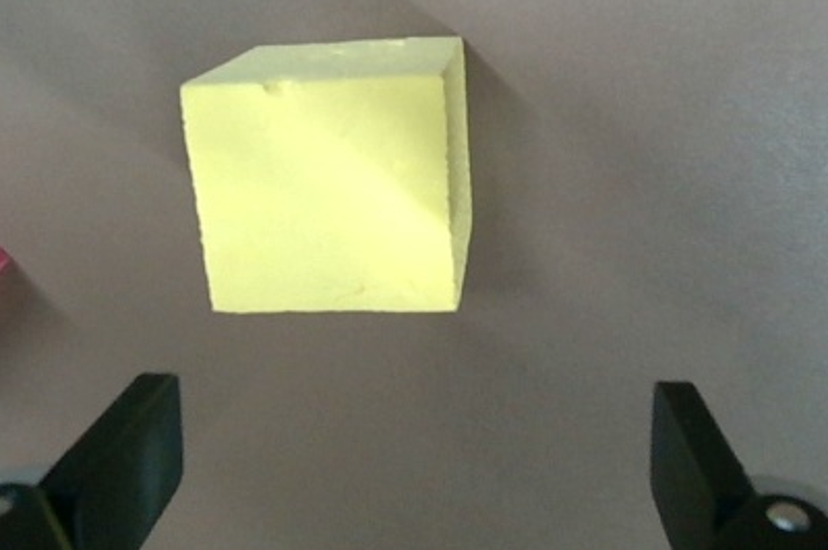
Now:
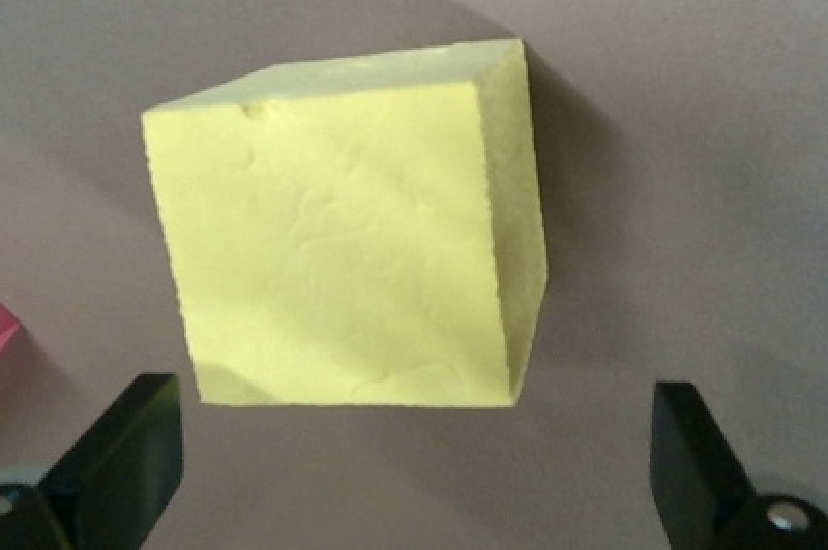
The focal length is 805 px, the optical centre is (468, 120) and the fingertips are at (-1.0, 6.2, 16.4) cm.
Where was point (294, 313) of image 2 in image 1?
[294, 243]
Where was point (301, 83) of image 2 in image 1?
[297, 66]
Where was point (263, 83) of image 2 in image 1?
[266, 64]
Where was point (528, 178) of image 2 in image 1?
[464, 146]
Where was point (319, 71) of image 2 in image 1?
[304, 55]
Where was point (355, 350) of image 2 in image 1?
[339, 272]
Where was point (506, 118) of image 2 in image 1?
[455, 101]
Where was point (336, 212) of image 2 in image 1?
[331, 168]
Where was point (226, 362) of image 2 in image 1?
[237, 280]
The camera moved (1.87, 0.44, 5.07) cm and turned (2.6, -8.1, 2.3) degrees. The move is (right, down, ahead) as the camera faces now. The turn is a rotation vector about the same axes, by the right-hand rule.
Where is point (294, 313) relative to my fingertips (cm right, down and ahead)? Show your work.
Same point in image 1: (294, 243)
Lens distortion: small
Without the rotation = (294, 243) rotated by (-2.6, 8.1, -2.3) degrees = (415, 282)
Shift in x = 415 - 294 = 121 px
Pixels from centre = 415 - 468 = -53 px
Depth = (focal length × move right - pixels from centre × move ahead) / shift = (805 × 1.87 - (-53) × 5.07) / 121 = (1505.35 - (-268.71)) / 121 = 1774.06 / 121 = 14.7 cm
Right of the camera = (x - centre x) × depth / focal length = (294 - 468) × 14.7 / 805 = -3.2 cm
Down from the camera = (y - centre y) × depth / focal length = (313 - 120) × 14.7 / 805 = 3.5 cm
Offset = (right, down, depth) - fingertips = (-3.2, 3.5, 14.7) - (-1.0, 6.2, 16.4) = (-2.2, -2.7, -1.7) cm
Is that point where the fingertips would close? no
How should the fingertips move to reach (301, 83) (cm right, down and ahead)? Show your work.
Same point in image 1: (297, 66)
Lens distortion: small
Without the rotation = (297, 66) rotated by (-2.6, 8.1, -2.3) degrees = (412, 108)
Shift in x = 412 - 301 = 111 px
Pixels from centre = 412 - 468 = -56 px
Depth = (focal length × move right - pixels from centre × move ahead) / shift = (805 × 1.87 - (-56) × 5.07) / 111 = (1505.35 - (-283.92)) / 111 = 1789.27 / 111 = 16.1 cm
Right of the camera = (x - centre x) × depth / focal length = (301 - 468) × 16.1 / 805 = -3.3 cm
Down from the camera = (y - centre y) × depth / focal length = (83 - 120) × 16.1 / 805 = -0.7 cm
Offset = (right, down, depth) - fingertips = (-3.3, -0.7, 16.1) - (-1.0, 6.2, 16.4) = (-2.3, -6.9, -0.3) cm
Is that point where the fingertips would close? no
